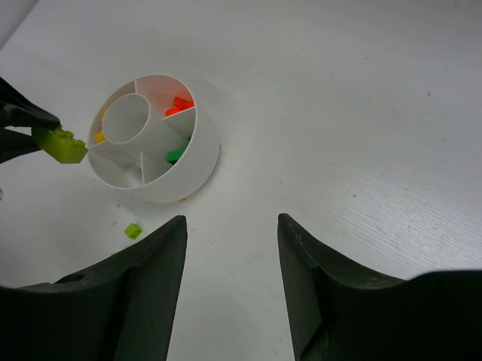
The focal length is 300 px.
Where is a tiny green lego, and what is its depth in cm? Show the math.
Pixel: (65, 150)
Edges: (49, 154), (66, 131)
Apparent size = √((66 − 49)² + (154 − 131)²) = 29 px
Real size ≈ 2.9 cm
Depth = focal length × real size ÷ apparent size = 300 × 2.9 ÷ 29 = 30.0 cm
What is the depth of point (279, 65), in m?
0.426
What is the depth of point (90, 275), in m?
0.076
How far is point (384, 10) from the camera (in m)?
0.402
